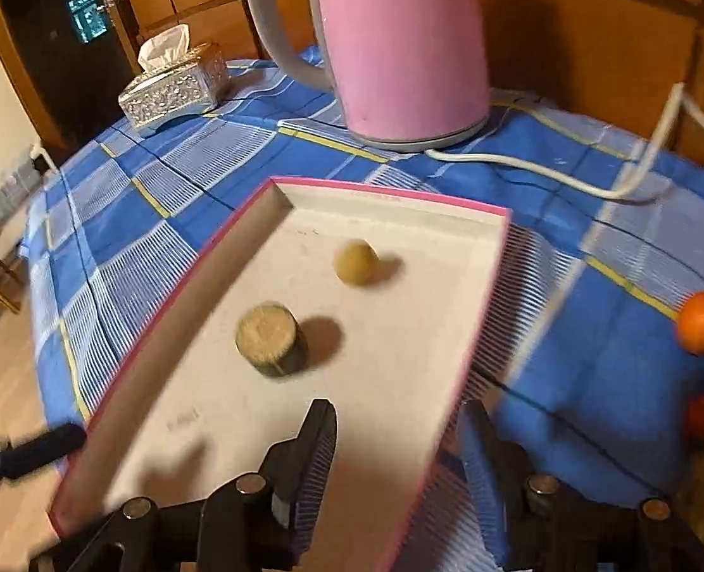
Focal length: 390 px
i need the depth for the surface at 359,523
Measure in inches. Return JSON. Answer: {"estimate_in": 6.1}
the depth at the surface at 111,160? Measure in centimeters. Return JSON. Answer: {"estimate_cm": 56.3}
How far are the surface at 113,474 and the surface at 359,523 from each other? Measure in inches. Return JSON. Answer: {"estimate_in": 6.4}
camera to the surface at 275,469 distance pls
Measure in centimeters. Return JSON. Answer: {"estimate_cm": 8.3}
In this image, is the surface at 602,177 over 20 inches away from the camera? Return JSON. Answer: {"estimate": false}
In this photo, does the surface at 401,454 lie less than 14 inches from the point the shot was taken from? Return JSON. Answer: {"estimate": true}
